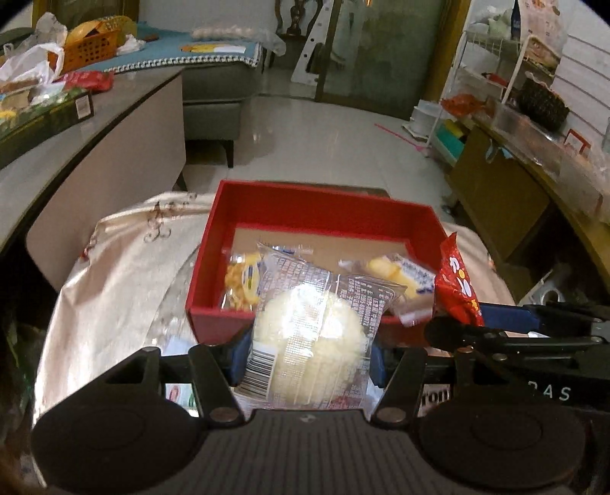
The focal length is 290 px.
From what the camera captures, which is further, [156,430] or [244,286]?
[244,286]

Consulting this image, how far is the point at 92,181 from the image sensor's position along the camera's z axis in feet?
0.956

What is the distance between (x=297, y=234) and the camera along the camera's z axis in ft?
1.245

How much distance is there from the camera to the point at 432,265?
0.350 m

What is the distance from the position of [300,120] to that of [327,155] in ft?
1.314

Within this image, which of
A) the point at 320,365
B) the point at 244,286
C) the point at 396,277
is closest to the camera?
the point at 320,365

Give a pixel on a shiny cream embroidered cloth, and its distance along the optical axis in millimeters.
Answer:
(126, 267), 294 millimeters

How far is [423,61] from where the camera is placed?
1.373 m

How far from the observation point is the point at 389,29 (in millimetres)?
1261

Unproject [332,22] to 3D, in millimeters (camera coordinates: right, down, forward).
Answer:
(153, -1448, 1222)

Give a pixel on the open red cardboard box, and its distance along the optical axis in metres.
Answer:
(305, 206), 0.358 metres

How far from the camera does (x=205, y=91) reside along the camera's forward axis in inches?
26.45

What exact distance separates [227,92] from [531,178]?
871 mm

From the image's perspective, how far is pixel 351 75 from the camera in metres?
1.537

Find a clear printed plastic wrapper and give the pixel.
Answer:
[309,339]

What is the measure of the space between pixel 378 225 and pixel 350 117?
1380mm

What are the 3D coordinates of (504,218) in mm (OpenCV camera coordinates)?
(556, -131, 647)

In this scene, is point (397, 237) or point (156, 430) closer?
point (156, 430)

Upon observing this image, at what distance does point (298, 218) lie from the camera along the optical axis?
37.3cm

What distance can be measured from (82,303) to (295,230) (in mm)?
288
